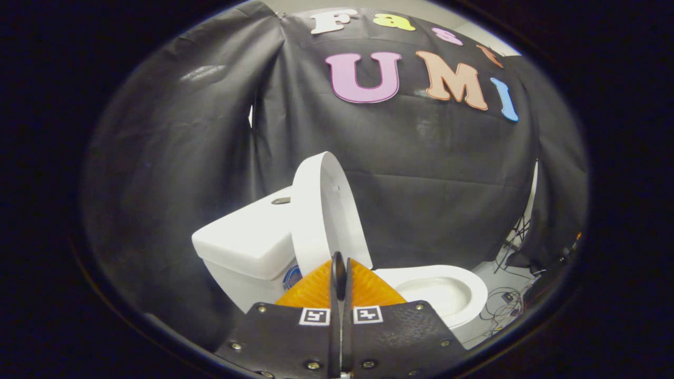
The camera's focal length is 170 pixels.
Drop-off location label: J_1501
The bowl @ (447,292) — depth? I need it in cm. About 39.2 cm
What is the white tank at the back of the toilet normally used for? Holding water for flushing
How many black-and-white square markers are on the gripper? Two
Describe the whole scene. A white toilet with its lid raised stands in front of a black cloth backdrop, seen through a round fisheye view. Colourful letters are fixed to the cloth, and a gripper with orange parts is at the bottom of the view. Some cables lie on the floor at the right.
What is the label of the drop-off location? J_1501
